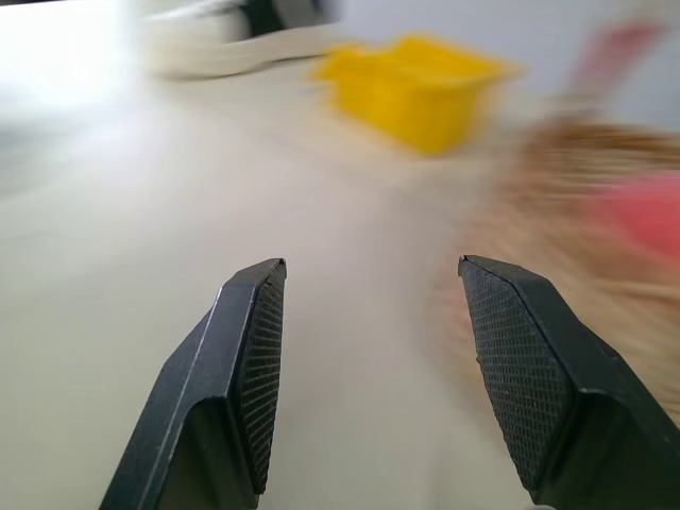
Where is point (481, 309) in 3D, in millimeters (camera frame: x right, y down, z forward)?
(32, 12, 90)

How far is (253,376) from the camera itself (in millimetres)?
67

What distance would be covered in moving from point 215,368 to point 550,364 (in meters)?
0.051

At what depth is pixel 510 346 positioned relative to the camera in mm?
74

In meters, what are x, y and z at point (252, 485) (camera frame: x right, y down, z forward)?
(-0.014, 0.038, 0.067)

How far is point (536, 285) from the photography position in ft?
0.245

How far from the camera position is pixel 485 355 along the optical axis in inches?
3.43

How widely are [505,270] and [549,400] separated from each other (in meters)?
0.029

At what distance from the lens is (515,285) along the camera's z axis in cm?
7.5

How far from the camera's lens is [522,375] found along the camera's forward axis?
2.74 inches

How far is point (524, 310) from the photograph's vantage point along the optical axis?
0.070 meters

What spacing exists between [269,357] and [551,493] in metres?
0.053

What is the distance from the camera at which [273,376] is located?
0.079m

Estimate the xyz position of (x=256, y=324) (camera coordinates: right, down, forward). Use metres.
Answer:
(-0.013, 0.012, 0.069)

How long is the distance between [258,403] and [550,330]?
0.049 metres

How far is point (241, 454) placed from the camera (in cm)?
6.3
